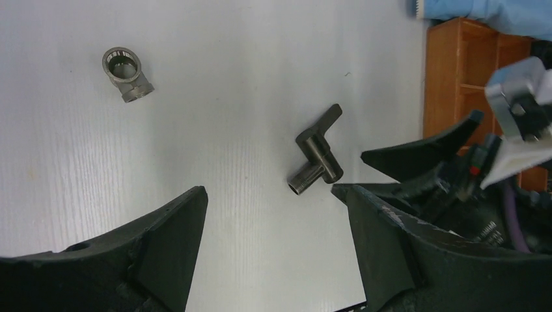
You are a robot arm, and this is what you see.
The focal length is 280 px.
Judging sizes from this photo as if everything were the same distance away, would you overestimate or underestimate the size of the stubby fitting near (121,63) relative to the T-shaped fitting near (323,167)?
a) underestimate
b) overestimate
b
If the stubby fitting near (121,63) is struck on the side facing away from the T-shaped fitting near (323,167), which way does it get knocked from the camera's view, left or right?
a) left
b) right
b
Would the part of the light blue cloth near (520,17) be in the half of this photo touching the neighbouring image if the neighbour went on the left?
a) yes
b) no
b
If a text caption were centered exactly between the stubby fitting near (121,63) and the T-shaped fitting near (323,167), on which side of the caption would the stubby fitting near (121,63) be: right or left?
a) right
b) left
b
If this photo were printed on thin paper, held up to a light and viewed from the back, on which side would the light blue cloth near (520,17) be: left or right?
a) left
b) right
a
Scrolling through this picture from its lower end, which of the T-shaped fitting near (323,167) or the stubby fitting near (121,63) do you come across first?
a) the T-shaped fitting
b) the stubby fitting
a
